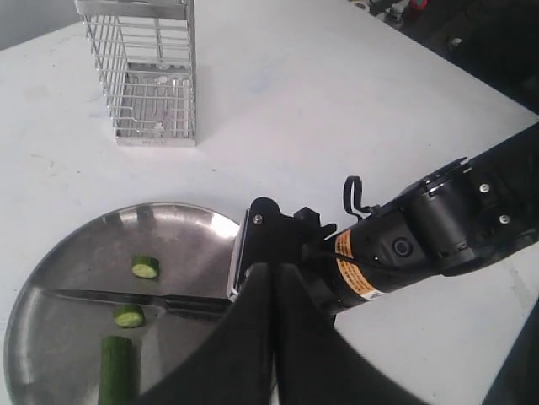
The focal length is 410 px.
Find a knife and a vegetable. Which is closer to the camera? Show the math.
Knife: pixel (208, 308), depth ≈ 41.3 cm
Vegetable: pixel (116, 379), depth ≈ 35.8 cm
Depths: 35.8 < 41.3
Closer to the camera: vegetable
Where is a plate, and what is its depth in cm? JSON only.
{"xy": [55, 333], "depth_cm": 38.9}
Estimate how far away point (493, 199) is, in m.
0.23
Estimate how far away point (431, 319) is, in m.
0.44
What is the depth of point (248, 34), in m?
0.72
